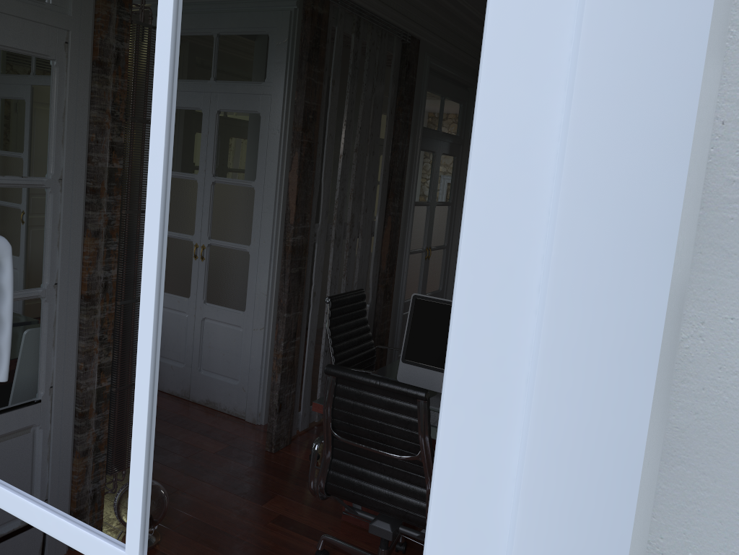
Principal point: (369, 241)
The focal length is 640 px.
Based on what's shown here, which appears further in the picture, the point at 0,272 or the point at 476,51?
the point at 476,51

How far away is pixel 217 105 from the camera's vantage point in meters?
4.32

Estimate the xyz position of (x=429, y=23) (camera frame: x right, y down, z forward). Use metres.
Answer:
(0.45, -1.63, 4.79)

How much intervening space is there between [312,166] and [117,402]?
1.71m

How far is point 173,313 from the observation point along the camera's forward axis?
4.63m

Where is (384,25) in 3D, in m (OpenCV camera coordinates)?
(0.10, -1.46, 4.34)

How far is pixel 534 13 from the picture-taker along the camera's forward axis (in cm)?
35

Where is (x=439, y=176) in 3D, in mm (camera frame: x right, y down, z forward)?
(633, -584, 5745)

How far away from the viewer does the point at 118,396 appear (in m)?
2.85

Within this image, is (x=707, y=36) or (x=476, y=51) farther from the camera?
(x=476, y=51)

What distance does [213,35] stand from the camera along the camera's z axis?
433cm

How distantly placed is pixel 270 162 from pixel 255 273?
74cm

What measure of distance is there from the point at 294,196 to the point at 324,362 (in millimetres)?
1264

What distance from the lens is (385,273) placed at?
4.91 meters

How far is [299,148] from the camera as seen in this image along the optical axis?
369cm

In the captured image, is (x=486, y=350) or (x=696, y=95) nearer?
(x=696, y=95)

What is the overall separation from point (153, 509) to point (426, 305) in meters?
1.50

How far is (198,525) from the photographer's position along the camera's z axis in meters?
3.07

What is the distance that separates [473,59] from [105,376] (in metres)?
4.18

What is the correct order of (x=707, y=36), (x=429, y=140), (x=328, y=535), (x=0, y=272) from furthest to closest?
(x=429, y=140)
(x=328, y=535)
(x=0, y=272)
(x=707, y=36)

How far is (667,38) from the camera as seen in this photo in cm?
30

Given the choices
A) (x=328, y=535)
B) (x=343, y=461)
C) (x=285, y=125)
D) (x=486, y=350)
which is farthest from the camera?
(x=285, y=125)

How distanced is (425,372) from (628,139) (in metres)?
2.69
